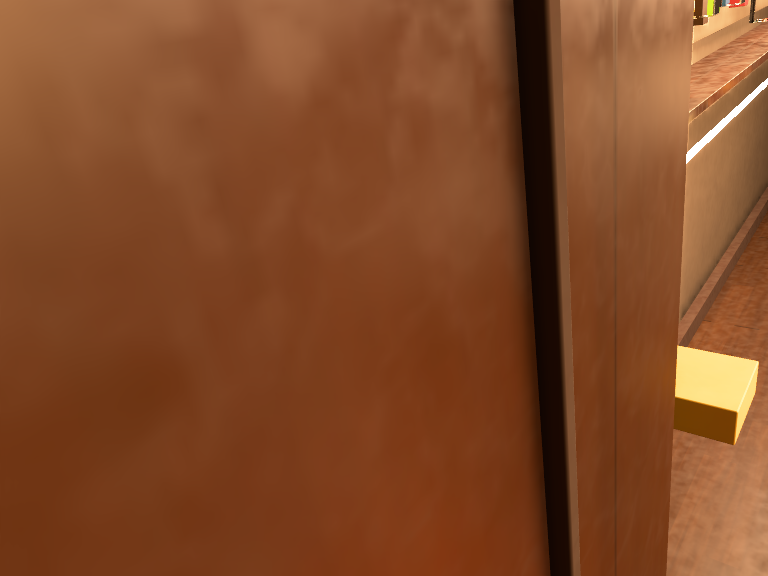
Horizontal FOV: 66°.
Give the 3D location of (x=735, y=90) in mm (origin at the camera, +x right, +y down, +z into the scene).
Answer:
(2251, -1265, 3807)

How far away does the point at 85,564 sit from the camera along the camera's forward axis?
12.8cm

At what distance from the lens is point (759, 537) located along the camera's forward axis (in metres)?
2.283

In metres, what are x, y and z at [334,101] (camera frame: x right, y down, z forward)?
(-0.014, -0.051, 0.163)

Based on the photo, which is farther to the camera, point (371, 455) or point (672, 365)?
point (672, 365)

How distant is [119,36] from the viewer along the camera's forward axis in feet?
0.383

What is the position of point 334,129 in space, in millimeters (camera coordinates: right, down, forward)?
(-14, -44, 165)

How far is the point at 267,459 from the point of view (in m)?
0.164

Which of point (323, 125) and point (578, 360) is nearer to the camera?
point (323, 125)

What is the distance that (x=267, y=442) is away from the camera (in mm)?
163

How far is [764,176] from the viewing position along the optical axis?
5.180 m

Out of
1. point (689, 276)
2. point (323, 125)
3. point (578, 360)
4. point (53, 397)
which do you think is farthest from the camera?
point (689, 276)

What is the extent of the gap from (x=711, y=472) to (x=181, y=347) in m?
2.991

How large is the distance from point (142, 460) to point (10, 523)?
1.07 inches

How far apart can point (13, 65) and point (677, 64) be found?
40.6 centimetres

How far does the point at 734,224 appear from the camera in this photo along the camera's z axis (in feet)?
14.609

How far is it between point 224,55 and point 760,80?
5.319 m

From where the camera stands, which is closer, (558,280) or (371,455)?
(371,455)

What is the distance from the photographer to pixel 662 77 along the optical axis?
0.376m

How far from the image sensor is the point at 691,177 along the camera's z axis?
3.289 meters

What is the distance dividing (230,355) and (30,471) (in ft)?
0.160

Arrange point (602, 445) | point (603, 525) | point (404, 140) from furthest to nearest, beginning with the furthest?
point (603, 525) → point (602, 445) → point (404, 140)

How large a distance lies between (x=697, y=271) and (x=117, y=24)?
415.6 centimetres
